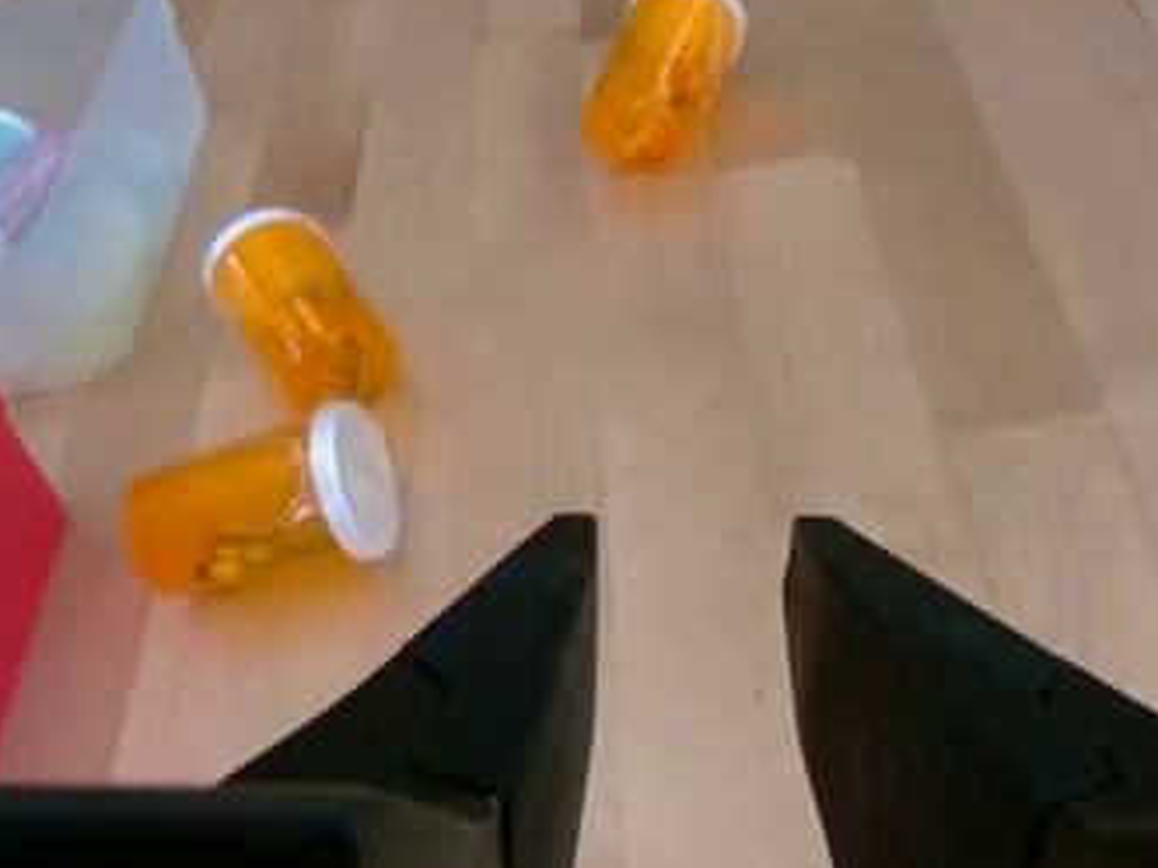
Operator: Estimate depth: the orange bottle near (281, 285). Tell me briefly.
Robot: Estimated at 37.7 cm.
Operator: Estimate depth: the yellow bottle near (676, 47). Tell me briefly.
Robot: Estimated at 41.9 cm.
Operator: What is the maximum extent of the orange bottle near (281, 285)? Tell me briefly.
Robot: Best guess, 7.5 cm.
